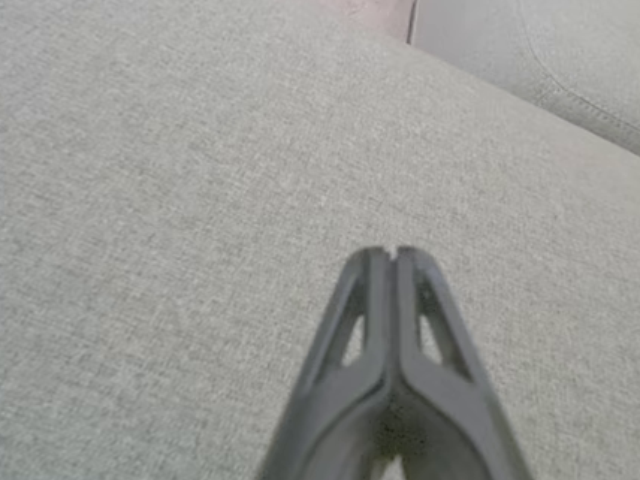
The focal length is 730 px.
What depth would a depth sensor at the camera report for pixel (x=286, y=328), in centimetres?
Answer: 20.7 centimeters.
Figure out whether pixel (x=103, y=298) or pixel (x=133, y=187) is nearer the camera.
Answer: Pixel (x=103, y=298).
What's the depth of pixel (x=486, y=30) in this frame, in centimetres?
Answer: 74.1 centimeters.
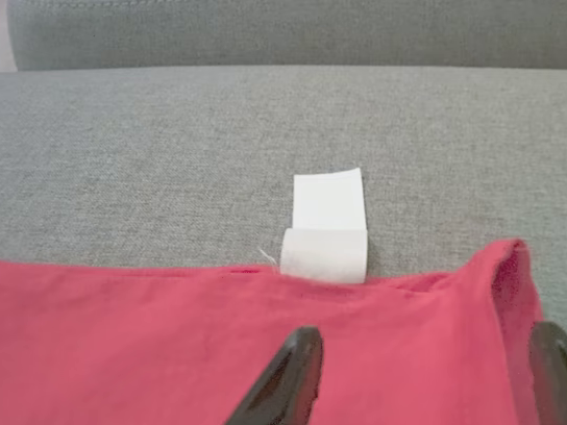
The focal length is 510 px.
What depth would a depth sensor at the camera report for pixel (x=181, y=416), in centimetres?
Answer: 13.7 centimeters.
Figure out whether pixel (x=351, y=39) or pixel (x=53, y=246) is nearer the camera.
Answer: Pixel (x=53, y=246).
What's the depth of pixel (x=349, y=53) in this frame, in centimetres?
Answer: 38.5 centimeters.
